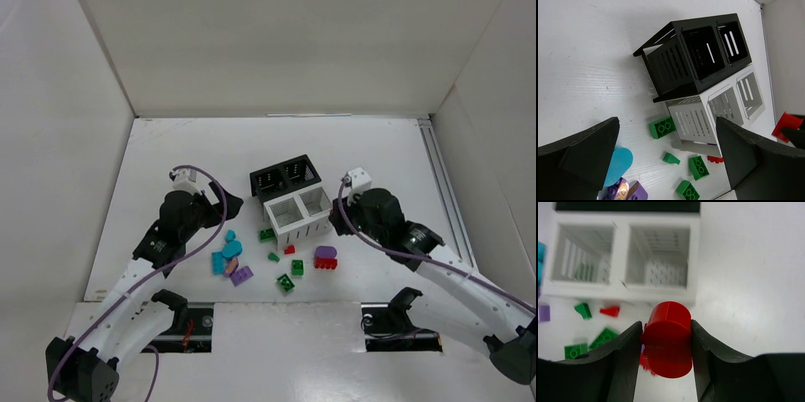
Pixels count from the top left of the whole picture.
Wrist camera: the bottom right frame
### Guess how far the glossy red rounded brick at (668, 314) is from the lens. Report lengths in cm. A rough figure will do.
About 13 cm from the camera.

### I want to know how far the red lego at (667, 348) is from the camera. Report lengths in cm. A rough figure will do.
Roughly 13 cm from the viewpoint.

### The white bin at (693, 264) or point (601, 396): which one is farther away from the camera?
It would be the white bin at (693, 264).

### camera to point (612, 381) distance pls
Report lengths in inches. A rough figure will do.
3 in.

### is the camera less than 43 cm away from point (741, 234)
yep

